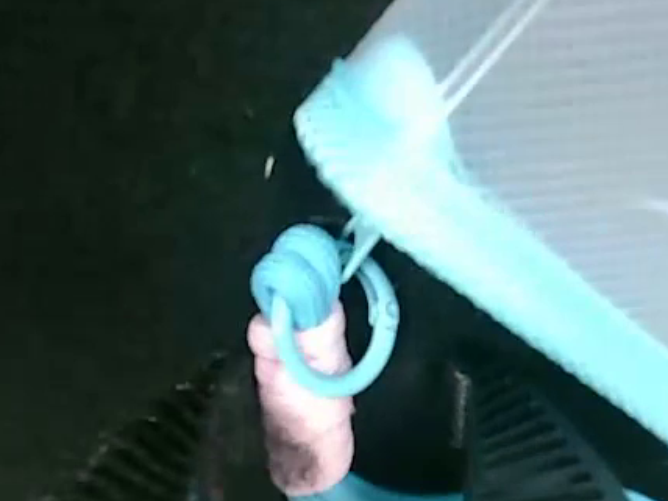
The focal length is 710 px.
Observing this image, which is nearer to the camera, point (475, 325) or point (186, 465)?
point (186, 465)

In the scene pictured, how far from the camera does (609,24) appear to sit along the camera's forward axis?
101 millimetres

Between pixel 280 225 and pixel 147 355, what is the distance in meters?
0.03

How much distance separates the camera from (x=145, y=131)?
0.10 metres

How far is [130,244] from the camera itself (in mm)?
113

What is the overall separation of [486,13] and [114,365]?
8.2 cm

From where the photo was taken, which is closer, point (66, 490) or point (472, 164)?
point (66, 490)

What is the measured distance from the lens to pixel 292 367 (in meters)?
0.11

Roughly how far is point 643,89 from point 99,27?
0.256 ft

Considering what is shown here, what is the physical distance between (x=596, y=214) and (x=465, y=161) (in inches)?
0.88

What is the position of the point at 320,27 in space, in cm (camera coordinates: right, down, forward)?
(-0.2, -3.1, 10.1)

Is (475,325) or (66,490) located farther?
(475,325)

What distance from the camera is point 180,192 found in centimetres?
10.9

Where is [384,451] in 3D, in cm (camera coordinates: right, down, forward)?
(0.9, 3.7, 13.1)

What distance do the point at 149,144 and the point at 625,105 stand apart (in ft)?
0.23

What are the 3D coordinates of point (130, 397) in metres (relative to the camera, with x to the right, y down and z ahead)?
(-0.036, 0.026, 0.124)

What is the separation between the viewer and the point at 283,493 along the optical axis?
5.20 inches

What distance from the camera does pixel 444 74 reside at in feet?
0.34

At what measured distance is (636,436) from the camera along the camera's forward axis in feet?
0.42

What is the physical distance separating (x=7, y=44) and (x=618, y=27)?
0.09 meters

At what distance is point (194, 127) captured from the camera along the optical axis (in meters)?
0.10
